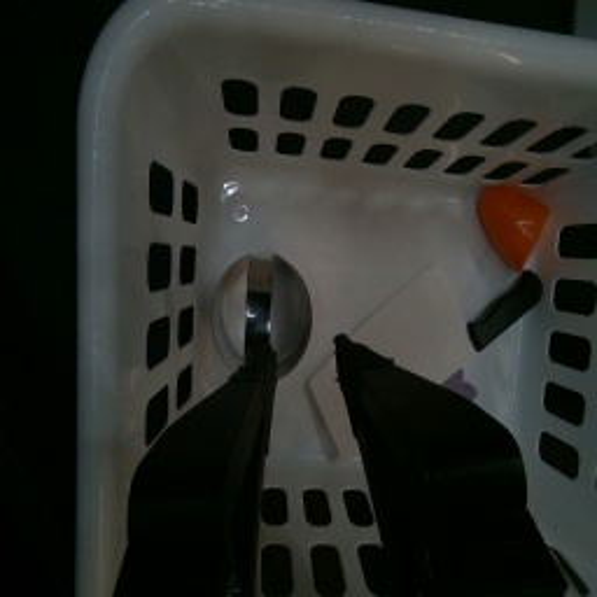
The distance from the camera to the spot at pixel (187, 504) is 69mm.
